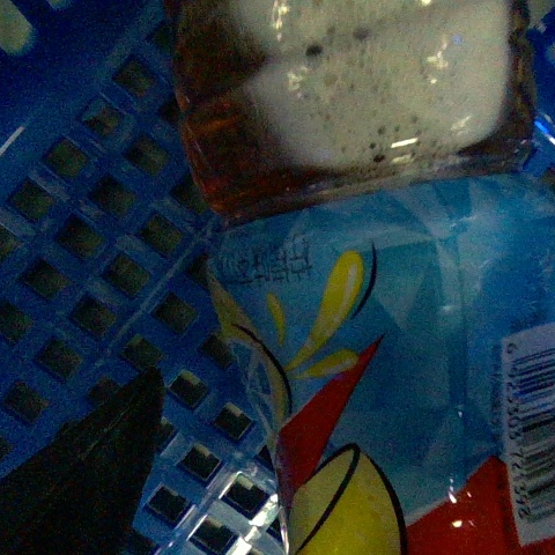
> Were the photo reflected across its vertical midline, where would the basket at (x=75, y=222) end up, right or left?
A) right B) left
A
> For someone standing in front of the camera and facing it, is the barcode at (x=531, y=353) to their left or right?
A) right B) left
B
